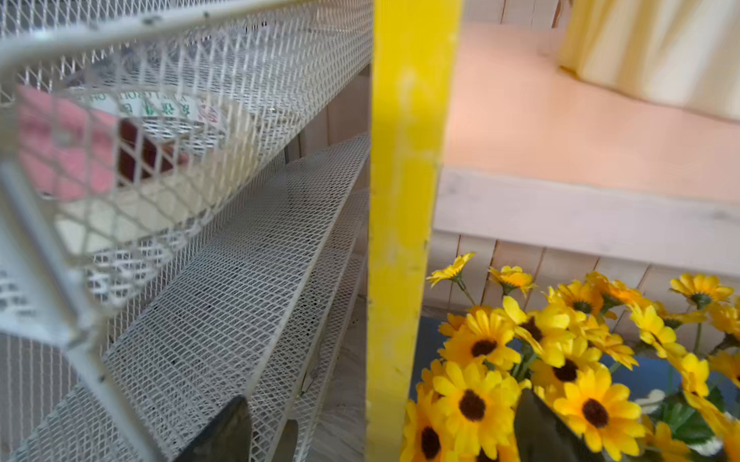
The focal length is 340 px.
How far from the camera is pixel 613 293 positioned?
0.617 feet

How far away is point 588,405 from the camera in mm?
158

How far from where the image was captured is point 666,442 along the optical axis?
0.165 meters

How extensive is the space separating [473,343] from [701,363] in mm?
113

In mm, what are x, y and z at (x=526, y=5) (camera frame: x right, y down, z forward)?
(153, -207, 316)

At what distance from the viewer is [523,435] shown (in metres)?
0.093

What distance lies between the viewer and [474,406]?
149 mm

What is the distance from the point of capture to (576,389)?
0.158m

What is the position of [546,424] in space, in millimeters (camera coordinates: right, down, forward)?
(42, 43, 82)

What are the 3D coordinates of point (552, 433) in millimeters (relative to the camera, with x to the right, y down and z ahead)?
(43, 44, 79)

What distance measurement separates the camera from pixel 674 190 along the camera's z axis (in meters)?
0.068

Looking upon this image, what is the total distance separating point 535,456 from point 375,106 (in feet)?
0.287

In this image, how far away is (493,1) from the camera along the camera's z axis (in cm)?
32.0

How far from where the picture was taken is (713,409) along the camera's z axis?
15.5cm
